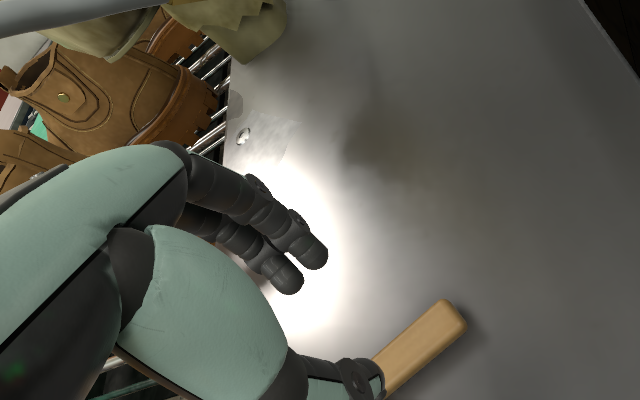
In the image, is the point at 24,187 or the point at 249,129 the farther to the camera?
the point at 249,129

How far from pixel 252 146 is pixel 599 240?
9.69 inches

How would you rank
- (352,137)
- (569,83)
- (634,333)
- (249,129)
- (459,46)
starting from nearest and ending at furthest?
(634,333), (569,83), (459,46), (352,137), (249,129)

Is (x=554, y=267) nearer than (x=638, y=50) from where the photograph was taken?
Yes

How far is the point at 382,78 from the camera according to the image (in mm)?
277

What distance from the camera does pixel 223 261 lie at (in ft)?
0.272

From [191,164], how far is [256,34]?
301mm

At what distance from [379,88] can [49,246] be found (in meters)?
0.238

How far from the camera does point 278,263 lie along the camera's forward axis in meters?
0.167

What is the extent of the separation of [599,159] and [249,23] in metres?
0.302

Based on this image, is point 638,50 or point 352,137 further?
point 638,50

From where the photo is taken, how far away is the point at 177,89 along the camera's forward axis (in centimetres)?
45.1

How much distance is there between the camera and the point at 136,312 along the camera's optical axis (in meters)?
0.072

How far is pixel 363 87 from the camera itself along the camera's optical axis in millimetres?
285

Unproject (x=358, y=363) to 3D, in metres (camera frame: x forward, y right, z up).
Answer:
(0.126, 0.011, -0.047)

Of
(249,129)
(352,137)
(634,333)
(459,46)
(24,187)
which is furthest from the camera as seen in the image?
(249,129)

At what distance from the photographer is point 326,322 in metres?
0.224

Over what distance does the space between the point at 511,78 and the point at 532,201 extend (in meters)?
0.069

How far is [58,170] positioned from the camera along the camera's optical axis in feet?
0.275

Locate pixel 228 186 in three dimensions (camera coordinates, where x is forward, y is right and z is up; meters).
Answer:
(0.134, -0.028, 0.004)

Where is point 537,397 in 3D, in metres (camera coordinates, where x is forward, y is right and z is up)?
(0.152, 0.075, -0.068)

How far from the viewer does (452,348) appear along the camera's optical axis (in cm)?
17.7

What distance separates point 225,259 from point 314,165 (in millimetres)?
203
